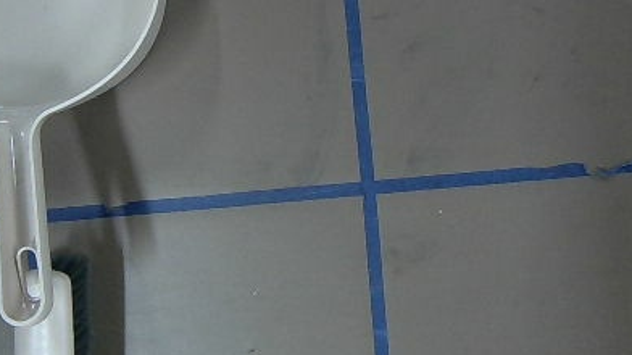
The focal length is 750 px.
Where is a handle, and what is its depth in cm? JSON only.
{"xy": [16, 178], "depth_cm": 47.0}
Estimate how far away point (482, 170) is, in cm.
53.0
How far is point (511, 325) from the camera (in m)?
0.532
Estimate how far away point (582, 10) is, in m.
0.525
